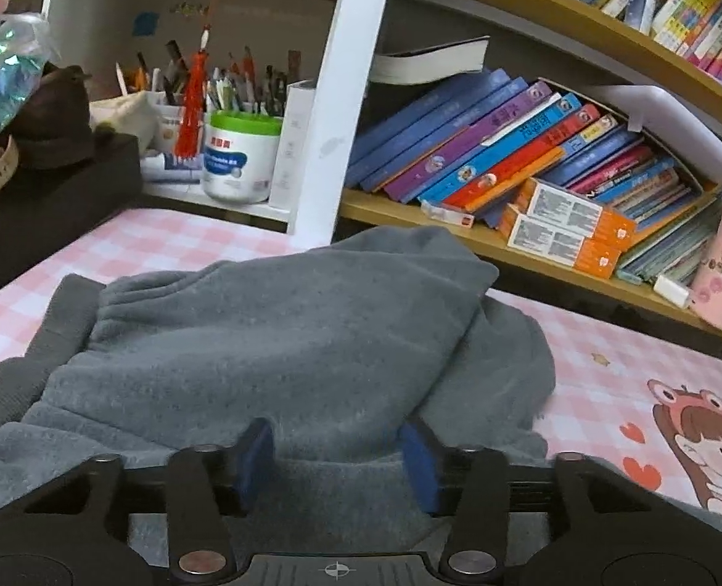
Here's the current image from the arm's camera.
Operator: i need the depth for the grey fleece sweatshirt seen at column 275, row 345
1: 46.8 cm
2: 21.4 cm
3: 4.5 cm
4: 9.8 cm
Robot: 2
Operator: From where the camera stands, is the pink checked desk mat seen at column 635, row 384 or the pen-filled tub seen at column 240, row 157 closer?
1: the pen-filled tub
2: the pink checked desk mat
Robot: 2
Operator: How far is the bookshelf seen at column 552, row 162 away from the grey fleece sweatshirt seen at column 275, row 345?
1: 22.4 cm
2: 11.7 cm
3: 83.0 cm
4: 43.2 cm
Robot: 4
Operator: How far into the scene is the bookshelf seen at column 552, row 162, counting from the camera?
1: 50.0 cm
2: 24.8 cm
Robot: 1
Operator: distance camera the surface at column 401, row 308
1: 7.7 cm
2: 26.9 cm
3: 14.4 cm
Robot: 2
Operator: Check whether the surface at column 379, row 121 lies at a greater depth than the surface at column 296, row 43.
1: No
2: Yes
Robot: 1
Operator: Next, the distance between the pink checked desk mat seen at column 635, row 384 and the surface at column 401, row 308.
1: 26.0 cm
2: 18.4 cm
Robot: 1
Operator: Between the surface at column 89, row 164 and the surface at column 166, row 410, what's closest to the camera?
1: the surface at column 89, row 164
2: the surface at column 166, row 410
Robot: 2
